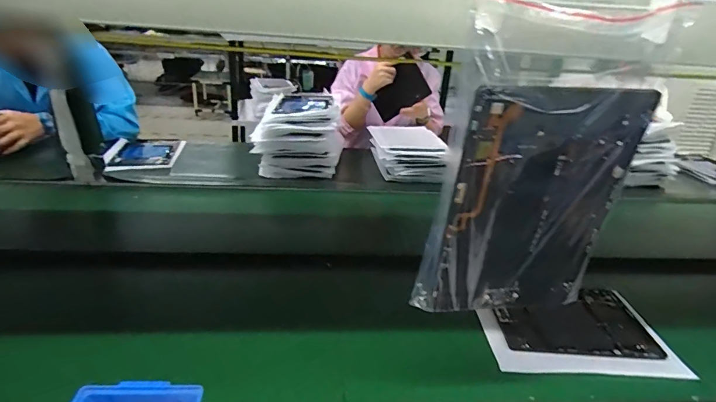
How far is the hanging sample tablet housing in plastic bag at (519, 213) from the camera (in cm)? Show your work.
Edges: (410, 304), (659, 93)
Real size ≈ 29.9 cm
Apparent size = √((659 - 410)² + (304 - 93)²) = 326 px
Focal length ≈ 410 px
Distance from the camera = focal length · real size / apparent size = 410 · 29.9 / 326 = 37.6 cm
